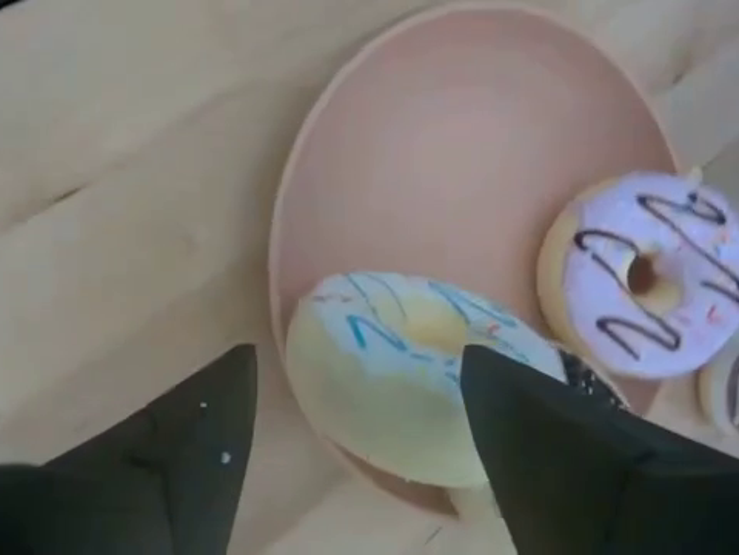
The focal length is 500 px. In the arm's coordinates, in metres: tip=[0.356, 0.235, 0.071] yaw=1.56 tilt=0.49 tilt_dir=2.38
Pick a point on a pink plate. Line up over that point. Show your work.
Pink plate: at (479, 116)
Where the gripper would land: (332, 352)
Error right in the image ≈ 0.087 m
Error up in the image ≈ 0.087 m
Image right, in the arm's axes = (cos(yaw), sin(yaw)) = (cos(1.56), sin(1.56)) = (0.011, 1.000)
Image up, in the arm's axes = (-sin(yaw), cos(yaw)) = (-1.000, 0.011)
Move = error right · image right + error up · image up = 0.087 · (0.011, 1.000) + 0.087 · (-1.000, 0.011) = (-0.086, 0.088) m
Target = tip + move = (0.356, 0.235) + (-0.086, 0.088) = (0.270, 0.323) m
Length of the move = √((-0.086)² + 0.088²) = 0.123 m
Lined up already (within 0.02 m)? 0.123 ≥ 0.02, so no
